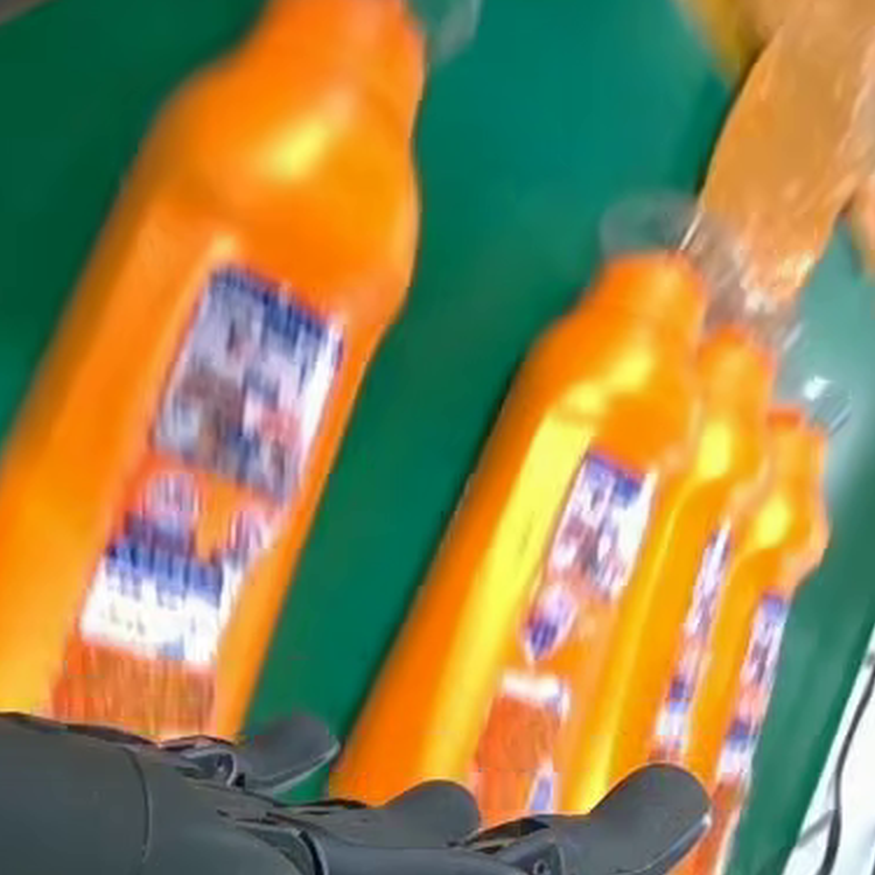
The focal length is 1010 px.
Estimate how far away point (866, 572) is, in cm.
72.8
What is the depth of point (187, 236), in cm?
24.1
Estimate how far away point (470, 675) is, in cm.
34.9
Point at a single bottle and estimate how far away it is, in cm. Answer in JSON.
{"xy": [173, 386], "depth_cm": 24.0}
